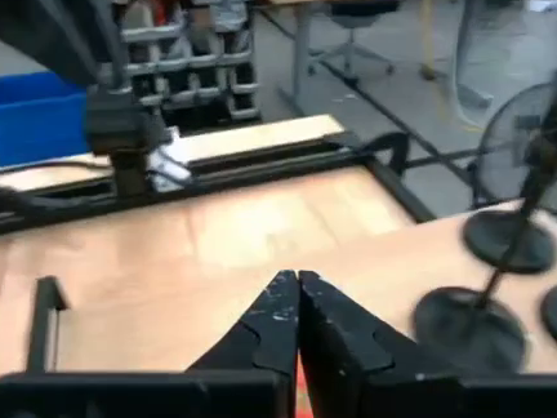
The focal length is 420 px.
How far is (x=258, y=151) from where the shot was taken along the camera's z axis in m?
0.692

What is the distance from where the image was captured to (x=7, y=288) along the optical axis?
0.482m

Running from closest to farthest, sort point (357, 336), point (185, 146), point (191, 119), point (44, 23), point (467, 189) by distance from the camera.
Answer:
point (357, 336) → point (44, 23) → point (185, 146) → point (467, 189) → point (191, 119)

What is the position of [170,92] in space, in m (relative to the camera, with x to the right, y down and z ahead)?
(-0.566, -0.609, 2.154)

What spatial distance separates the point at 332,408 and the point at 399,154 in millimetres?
669

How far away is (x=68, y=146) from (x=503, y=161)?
6.580 ft

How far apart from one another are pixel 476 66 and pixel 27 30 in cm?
365.9

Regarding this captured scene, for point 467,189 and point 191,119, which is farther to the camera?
point 191,119

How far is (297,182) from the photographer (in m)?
0.659

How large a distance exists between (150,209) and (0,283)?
21.1cm

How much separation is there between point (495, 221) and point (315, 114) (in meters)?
2.387

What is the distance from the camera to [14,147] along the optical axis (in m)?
1.996

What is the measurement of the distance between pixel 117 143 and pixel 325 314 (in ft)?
1.708

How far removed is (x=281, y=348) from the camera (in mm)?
65

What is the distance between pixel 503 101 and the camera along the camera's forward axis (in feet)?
9.332

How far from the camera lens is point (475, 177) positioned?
1741 millimetres

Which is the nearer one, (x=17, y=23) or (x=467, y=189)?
(x=17, y=23)

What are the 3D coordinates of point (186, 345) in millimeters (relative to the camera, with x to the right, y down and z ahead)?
(-60, 89, 267)

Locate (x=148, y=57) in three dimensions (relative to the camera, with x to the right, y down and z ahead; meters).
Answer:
(-0.641, -0.746, 2.024)

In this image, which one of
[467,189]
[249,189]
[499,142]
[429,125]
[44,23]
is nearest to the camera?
[44,23]

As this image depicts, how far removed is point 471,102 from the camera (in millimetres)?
2798

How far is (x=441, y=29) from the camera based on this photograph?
365.2cm

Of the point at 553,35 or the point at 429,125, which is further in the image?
the point at 553,35
